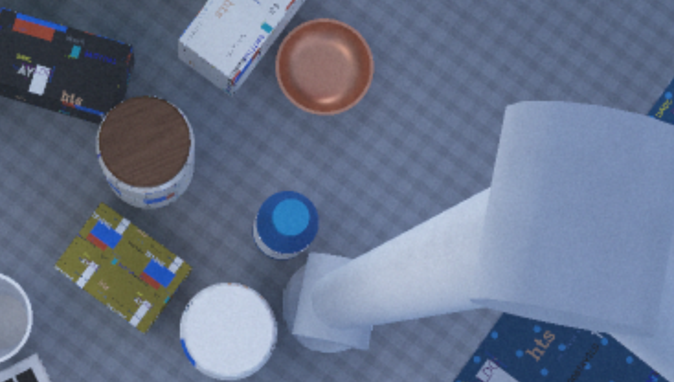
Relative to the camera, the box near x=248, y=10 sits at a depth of 1.31 m.
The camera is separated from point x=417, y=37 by 1.40 m.
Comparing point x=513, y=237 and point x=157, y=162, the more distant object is point x=157, y=162.
